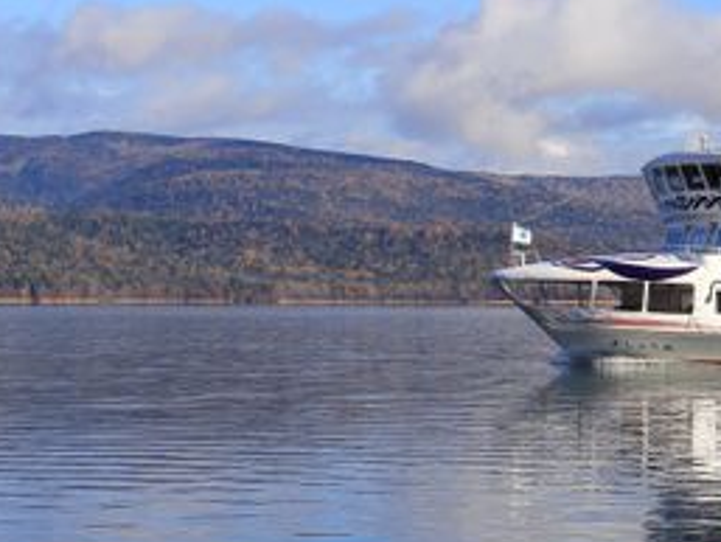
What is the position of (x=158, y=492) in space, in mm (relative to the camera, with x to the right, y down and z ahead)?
(-2848, 3139, 31906)

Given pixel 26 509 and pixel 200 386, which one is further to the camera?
pixel 200 386

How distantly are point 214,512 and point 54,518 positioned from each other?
204 centimetres

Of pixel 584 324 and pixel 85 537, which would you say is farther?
pixel 584 324

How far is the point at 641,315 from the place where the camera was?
68015 millimetres

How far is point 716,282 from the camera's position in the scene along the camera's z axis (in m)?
68.4

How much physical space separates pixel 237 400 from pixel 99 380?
12487 mm

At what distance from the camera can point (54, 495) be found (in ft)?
103

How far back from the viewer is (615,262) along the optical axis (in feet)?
224

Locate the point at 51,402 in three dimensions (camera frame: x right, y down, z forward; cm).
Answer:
(-764, 329, 5634)

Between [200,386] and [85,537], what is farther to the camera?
[200,386]

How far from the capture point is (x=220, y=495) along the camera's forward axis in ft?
103

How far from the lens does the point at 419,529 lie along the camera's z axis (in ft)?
88.8

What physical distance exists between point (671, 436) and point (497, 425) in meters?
5.49

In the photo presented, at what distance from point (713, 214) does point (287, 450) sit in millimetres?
32723

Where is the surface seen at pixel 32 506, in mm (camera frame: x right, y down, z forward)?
(-4327, 3122, 29958)

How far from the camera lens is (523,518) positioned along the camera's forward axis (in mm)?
28535

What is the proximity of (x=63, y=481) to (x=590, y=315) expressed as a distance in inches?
1425

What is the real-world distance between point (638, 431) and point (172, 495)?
53.2 feet

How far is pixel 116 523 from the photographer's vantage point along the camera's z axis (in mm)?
27778

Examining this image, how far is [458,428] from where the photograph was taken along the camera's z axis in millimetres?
47289
